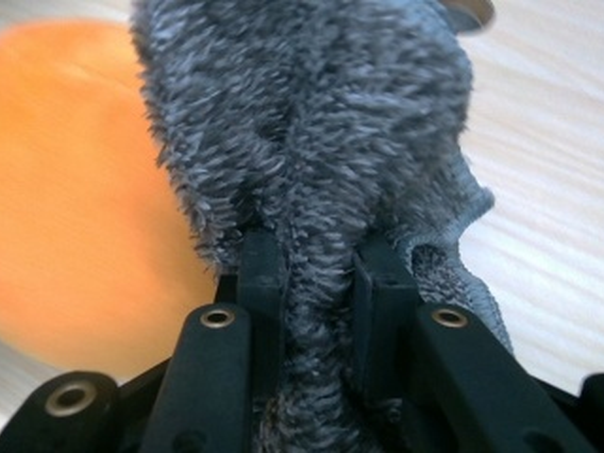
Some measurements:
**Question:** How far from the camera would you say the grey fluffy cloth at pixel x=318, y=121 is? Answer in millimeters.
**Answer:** 85

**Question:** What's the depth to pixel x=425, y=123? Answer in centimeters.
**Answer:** 8.5

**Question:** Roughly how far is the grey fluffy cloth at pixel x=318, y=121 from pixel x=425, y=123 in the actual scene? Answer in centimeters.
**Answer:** 2.2

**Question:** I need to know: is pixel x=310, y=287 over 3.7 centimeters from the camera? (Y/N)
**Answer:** Y

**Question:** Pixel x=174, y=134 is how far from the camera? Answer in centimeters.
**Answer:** 8.6

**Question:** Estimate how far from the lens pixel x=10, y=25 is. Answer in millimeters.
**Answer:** 257

